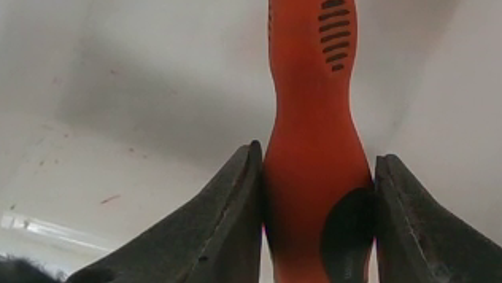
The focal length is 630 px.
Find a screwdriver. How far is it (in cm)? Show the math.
Pixel: (320, 221)
Opposite edges: (268, 17), (356, 15)
Apparent span = √((356 - 268)² + (17 - 15)²) = 88 px
Real span ≈ 1.7 cm
Depth = focal length × real span / apparent span = 630 × 1.7 / 88 = 12.2 cm
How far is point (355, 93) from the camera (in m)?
0.19
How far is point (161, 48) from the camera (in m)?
0.18
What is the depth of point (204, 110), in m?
0.19
